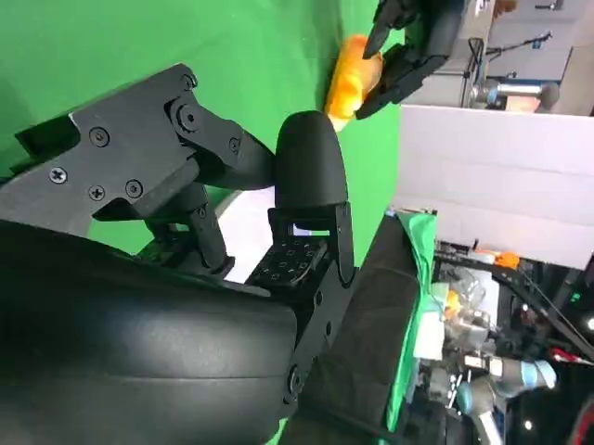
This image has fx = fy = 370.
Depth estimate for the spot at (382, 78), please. approx. 38.6 cm
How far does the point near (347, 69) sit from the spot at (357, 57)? approx. 1.7 cm
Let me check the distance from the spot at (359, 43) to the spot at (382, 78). approx. 4.5 cm
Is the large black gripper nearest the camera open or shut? open
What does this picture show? A close-up of a black robotic gripper over a green surface, with another black gripper by an orange-brown bread-like item and a cluttered workspace in the background.
